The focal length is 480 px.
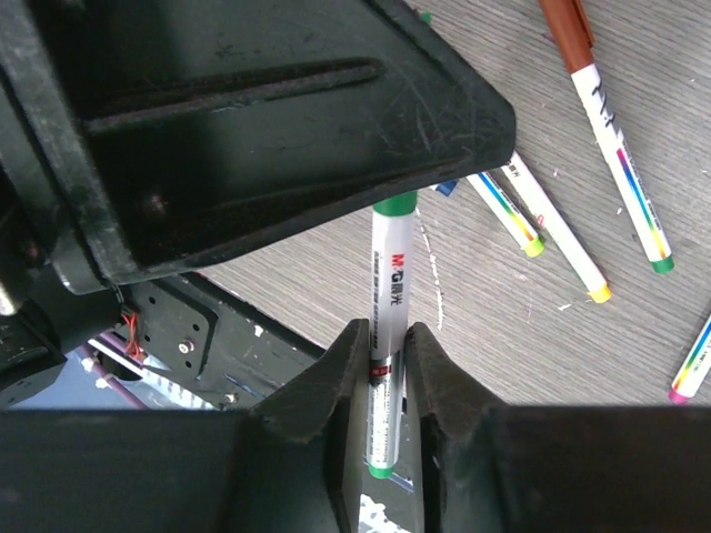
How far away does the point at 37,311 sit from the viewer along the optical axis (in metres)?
0.319

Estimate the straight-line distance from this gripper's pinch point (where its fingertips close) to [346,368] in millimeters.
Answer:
49

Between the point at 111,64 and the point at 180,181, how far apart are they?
0.019 meters

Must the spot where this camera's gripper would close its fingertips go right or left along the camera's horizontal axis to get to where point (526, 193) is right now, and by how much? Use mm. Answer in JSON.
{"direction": "right", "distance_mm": 72}

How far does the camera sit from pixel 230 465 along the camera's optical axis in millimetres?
38

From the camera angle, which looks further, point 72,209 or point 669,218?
point 669,218

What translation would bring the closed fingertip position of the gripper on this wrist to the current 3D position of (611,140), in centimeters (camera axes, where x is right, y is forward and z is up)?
(10.0, 4.7, 7.4)

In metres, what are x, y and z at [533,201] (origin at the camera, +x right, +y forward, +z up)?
(0.085, 0.222, 0.031)

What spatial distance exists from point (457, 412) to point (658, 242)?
0.589 feet

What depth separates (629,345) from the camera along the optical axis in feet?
0.783

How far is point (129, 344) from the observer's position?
1.304ft

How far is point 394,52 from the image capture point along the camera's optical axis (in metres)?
0.086

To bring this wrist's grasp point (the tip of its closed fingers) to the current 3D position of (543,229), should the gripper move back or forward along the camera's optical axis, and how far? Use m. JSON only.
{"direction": "forward", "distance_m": 0.084}

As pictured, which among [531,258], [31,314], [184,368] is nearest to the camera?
[531,258]

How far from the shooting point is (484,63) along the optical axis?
0.708 ft

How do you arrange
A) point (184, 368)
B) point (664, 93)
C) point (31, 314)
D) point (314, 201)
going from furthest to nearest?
point (184, 368) > point (31, 314) > point (664, 93) > point (314, 201)

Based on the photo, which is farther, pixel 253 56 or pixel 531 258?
pixel 531 258

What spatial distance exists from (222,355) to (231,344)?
1.5 centimetres

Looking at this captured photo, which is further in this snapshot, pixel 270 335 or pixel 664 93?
pixel 270 335

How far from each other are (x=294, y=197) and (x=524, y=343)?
0.700 ft

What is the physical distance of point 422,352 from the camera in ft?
0.359

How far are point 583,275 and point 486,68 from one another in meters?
0.109

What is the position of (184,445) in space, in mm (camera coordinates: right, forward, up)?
(-12, 34, -12)

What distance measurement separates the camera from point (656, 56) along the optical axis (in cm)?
18.6

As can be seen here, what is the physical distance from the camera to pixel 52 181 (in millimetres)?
64

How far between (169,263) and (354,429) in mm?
50

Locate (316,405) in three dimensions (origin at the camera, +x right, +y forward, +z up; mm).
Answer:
(-6, 81, -23)
